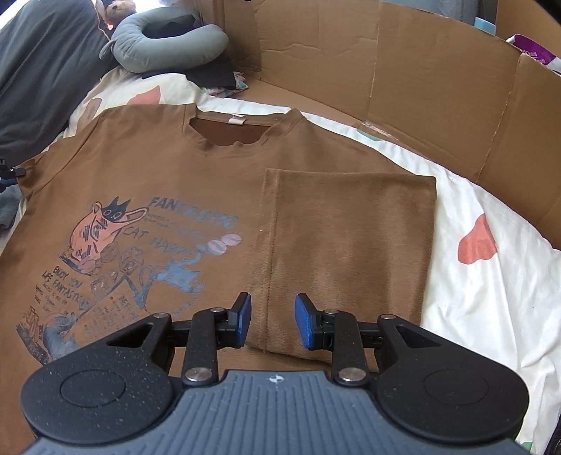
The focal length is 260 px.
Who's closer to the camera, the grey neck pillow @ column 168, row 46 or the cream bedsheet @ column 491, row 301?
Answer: the cream bedsheet
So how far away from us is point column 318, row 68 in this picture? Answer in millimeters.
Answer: Approximately 406 mm.
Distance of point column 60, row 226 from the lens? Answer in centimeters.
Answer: Roughly 24.7 cm from the viewpoint.
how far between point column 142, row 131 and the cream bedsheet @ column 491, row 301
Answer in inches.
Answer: approx 20.0 in
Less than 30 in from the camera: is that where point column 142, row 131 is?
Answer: yes
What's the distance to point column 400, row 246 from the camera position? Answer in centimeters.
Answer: Its depth is about 21.1 cm.
